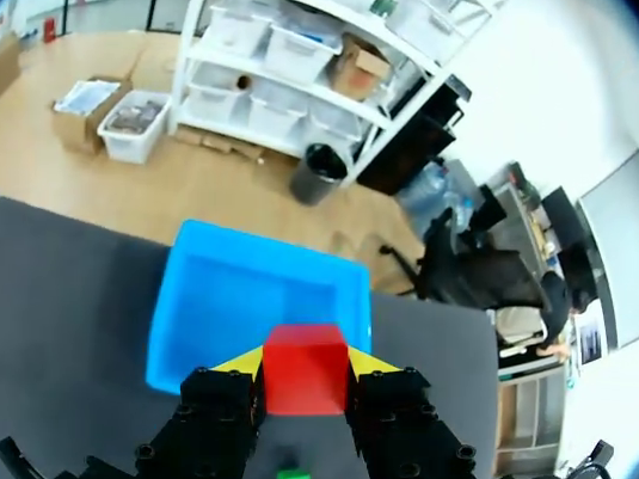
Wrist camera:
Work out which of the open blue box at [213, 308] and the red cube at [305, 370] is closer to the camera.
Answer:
red cube
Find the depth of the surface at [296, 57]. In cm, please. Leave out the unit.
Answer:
83
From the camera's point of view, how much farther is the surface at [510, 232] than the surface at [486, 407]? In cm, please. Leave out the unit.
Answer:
184
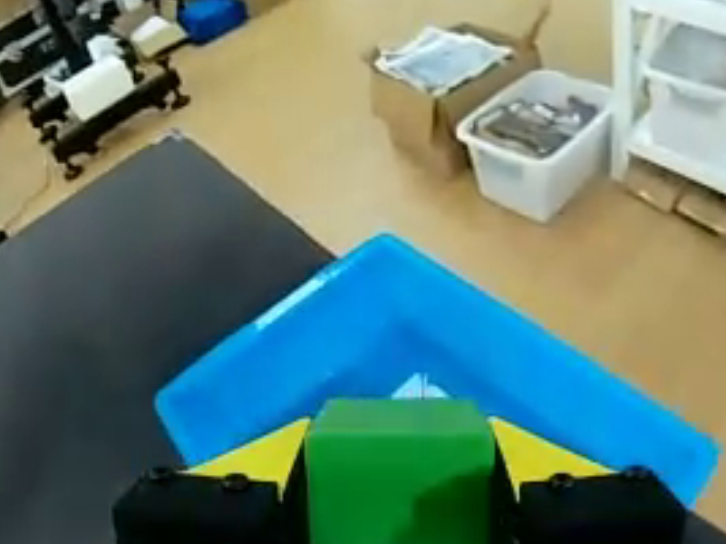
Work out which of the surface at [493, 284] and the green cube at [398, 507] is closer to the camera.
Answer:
green cube at [398, 507]
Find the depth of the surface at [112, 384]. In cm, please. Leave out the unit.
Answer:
40
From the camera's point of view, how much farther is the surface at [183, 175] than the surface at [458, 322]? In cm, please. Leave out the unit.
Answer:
25
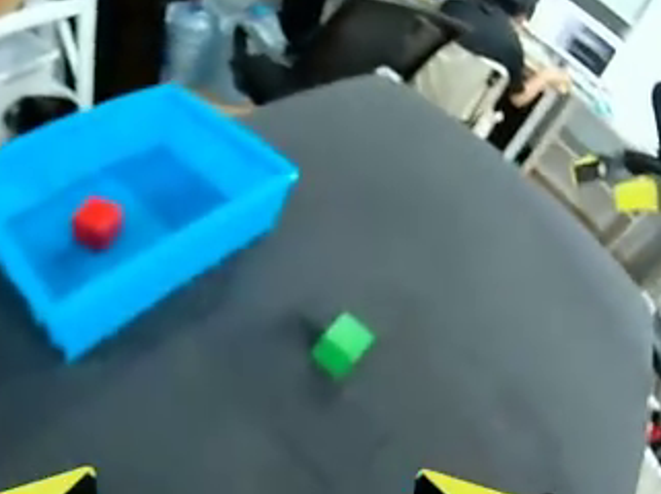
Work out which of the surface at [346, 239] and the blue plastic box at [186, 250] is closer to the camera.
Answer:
blue plastic box at [186, 250]
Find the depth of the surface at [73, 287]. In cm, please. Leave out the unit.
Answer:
28
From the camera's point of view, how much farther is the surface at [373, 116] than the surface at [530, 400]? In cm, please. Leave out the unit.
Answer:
26
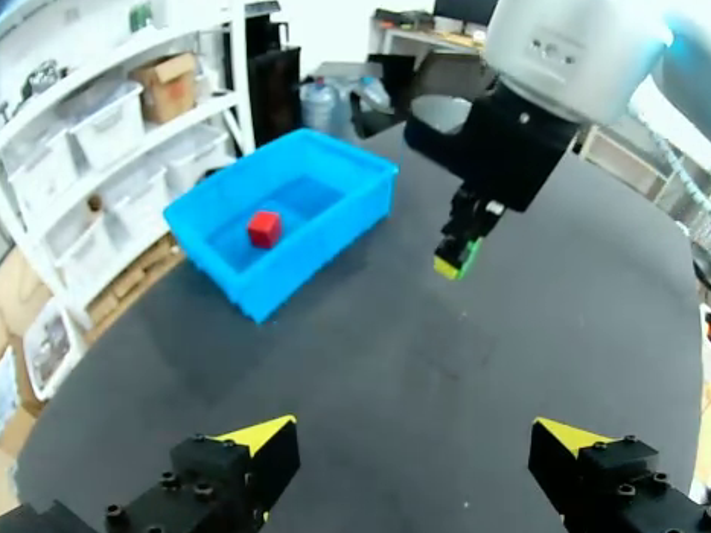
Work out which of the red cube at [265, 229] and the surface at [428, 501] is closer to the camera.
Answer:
surface at [428, 501]
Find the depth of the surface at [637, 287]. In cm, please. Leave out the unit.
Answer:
34
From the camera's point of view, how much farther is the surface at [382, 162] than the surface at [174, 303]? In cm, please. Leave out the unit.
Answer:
5
